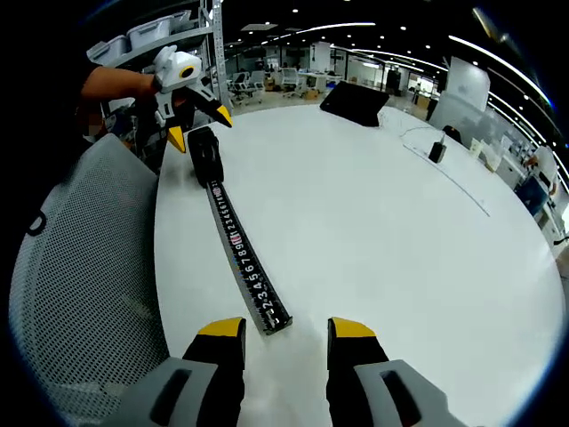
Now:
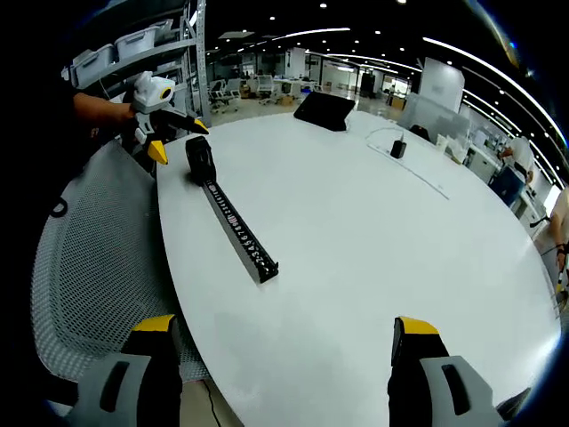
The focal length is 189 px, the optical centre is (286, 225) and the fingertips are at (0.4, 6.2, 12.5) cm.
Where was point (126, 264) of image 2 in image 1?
[114, 281]
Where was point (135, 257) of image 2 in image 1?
[125, 273]
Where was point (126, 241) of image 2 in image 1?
[114, 255]
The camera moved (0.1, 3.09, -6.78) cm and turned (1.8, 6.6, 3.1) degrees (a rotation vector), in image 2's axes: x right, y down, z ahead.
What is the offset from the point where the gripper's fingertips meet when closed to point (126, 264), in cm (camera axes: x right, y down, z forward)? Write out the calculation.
Same point in image 1: (114, 281)
Lens distortion: too large to triangulate
Depth by eye ~ 17.8 cm
Right of the camera ~ -21.0 cm
Down from the camera ~ 5.2 cm
From the fingertips = (right, down, depth) - fingertips = (-21.0, 5.2, 17.8) - (0.4, 6.2, 12.5) = (-21.4, -1.0, 5.3) cm
Is that point where the fingertips would close? no
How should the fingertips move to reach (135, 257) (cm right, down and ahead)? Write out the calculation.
Same point in image 1: (125, 273)
Lens distortion: too large to triangulate
Depth by eye ~ 20.2 cm
Right of the camera ~ -21.4 cm
Down from the camera ~ 4.6 cm
From the fingertips = (right, down, depth) - fingertips = (-21.4, 4.6, 20.2) - (0.4, 6.2, 12.5) = (-21.8, -1.6, 7.7) cm
Is that point where the fingertips would close? no
